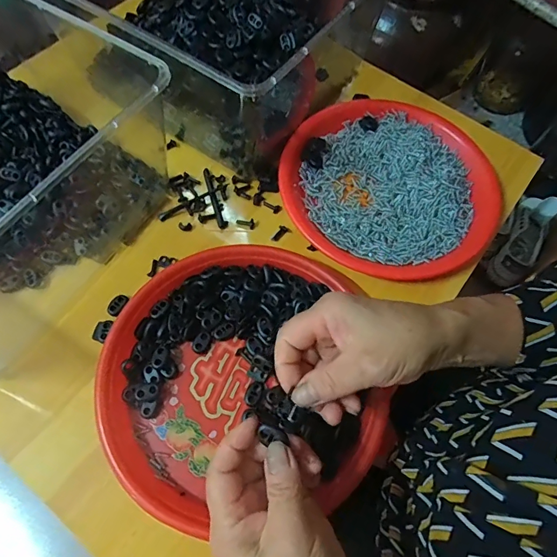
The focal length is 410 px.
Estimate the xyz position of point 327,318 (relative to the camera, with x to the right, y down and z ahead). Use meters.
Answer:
(0.031, 0.026, 0.264)

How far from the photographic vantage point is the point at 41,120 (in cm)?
44.3

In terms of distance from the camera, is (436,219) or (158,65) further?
(436,219)

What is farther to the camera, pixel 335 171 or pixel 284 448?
pixel 335 171

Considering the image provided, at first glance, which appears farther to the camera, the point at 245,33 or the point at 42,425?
the point at 245,33

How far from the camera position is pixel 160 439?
1.115 ft

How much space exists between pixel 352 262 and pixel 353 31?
2.979 ft

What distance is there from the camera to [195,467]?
33.3 cm

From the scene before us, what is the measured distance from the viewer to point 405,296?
1.329 feet

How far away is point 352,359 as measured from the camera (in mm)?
249

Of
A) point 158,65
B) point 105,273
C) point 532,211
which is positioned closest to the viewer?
point 158,65

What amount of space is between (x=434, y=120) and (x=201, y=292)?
340 mm

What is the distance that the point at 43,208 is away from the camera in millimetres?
407

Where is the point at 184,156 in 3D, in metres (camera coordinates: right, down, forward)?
(-0.110, -0.142, 0.476)

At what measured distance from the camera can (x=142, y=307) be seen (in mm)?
373

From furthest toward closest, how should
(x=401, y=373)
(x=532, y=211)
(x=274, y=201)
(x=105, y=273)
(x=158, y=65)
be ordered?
(x=532, y=211) → (x=274, y=201) → (x=105, y=273) → (x=158, y=65) → (x=401, y=373)

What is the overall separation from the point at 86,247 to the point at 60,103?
19.2 centimetres

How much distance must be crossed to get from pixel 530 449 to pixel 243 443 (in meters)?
0.17

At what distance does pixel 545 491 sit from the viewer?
21.6 centimetres

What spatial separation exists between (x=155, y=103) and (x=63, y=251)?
188 mm

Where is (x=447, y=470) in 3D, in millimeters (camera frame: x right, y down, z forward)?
(111, 125, 267)

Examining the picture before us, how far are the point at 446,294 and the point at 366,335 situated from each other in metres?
0.19

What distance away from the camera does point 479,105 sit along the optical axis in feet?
3.87
